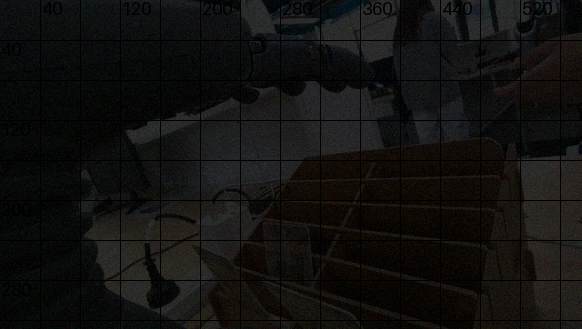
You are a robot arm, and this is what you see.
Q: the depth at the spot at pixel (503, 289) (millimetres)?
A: 163 mm.
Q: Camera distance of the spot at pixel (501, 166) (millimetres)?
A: 201 mm.
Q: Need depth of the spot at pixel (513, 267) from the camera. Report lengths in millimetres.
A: 179 mm.
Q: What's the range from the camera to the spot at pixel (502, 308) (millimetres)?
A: 160 mm.
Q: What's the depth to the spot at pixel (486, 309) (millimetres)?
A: 141 mm.
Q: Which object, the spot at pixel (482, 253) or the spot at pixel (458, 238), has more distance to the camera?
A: The spot at pixel (458, 238).
